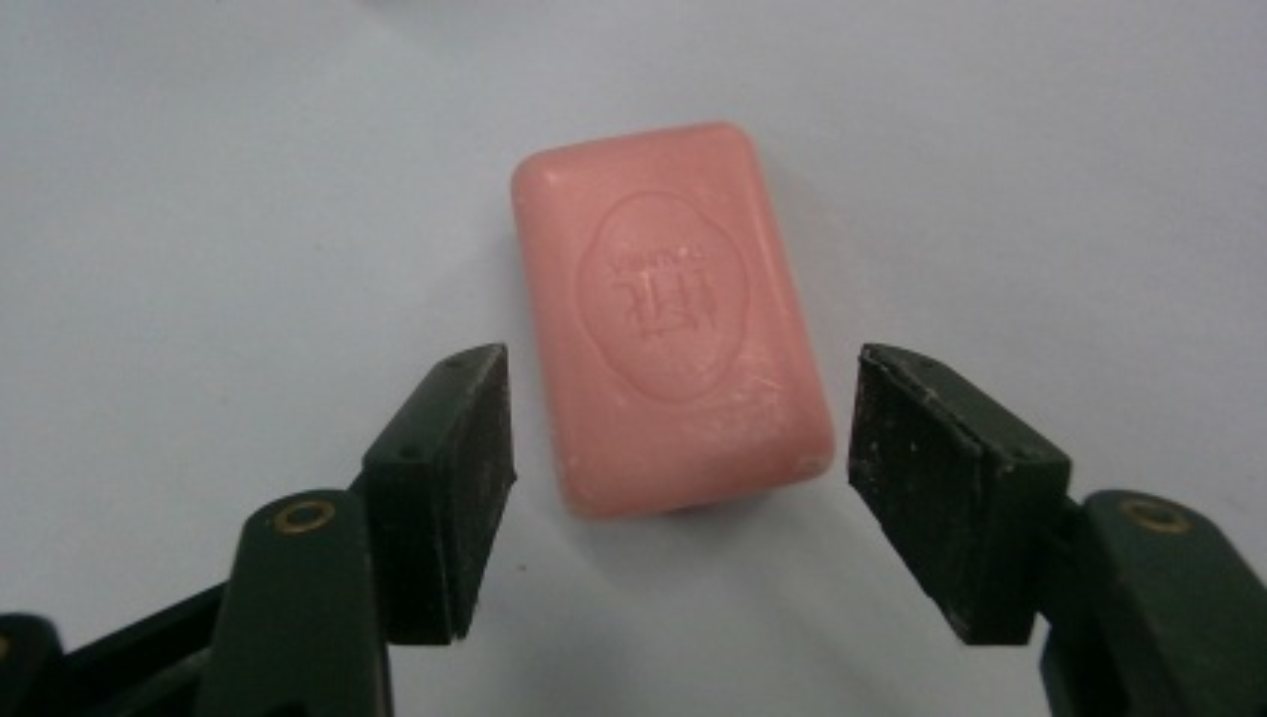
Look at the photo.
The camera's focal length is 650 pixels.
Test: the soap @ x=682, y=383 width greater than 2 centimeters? yes
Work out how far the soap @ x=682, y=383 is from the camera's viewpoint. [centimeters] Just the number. 11.8
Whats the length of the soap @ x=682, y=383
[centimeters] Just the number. 7.3
